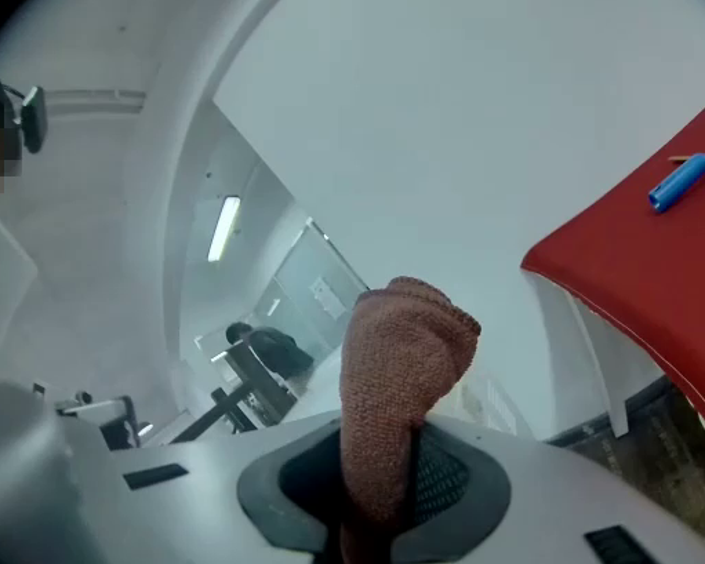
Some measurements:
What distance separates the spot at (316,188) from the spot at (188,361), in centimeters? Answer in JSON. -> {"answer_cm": 380.3}
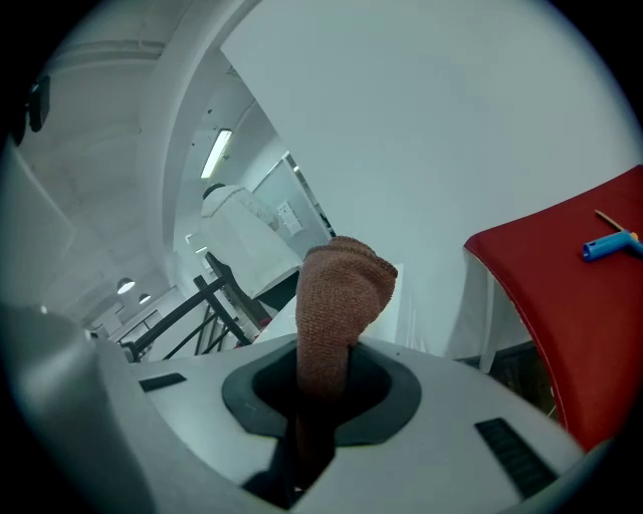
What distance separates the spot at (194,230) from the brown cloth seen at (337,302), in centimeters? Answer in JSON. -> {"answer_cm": 432.0}
